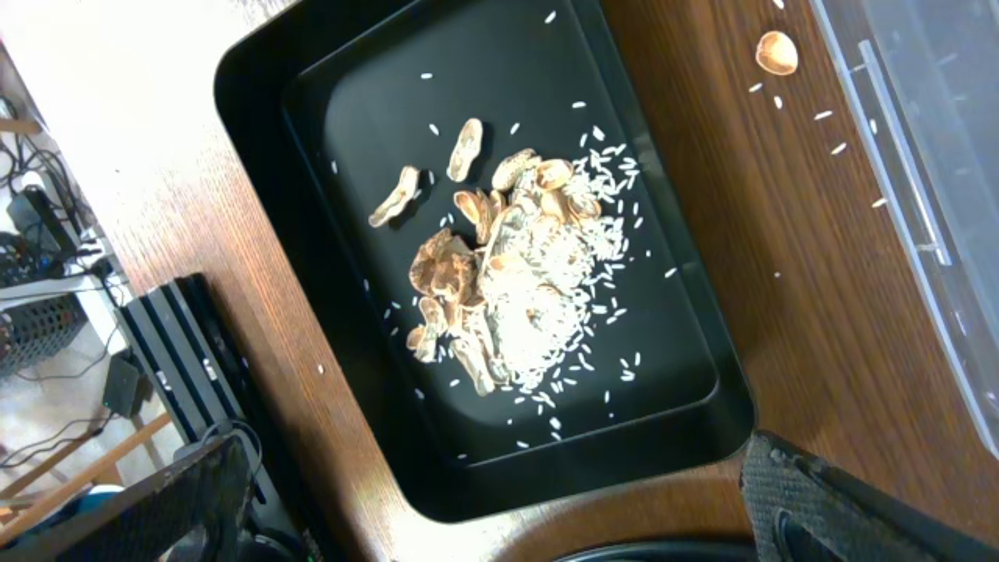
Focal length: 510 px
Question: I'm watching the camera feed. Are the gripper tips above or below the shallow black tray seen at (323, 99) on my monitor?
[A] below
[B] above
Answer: [A] below

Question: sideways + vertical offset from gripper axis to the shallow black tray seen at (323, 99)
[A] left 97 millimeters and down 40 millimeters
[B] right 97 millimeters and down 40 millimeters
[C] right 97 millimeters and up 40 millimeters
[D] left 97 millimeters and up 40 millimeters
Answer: [D] left 97 millimeters and up 40 millimeters

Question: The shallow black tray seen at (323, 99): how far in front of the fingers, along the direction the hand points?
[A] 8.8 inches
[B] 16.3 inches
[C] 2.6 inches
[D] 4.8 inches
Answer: [A] 8.8 inches

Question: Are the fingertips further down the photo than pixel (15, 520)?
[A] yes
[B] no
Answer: [B] no

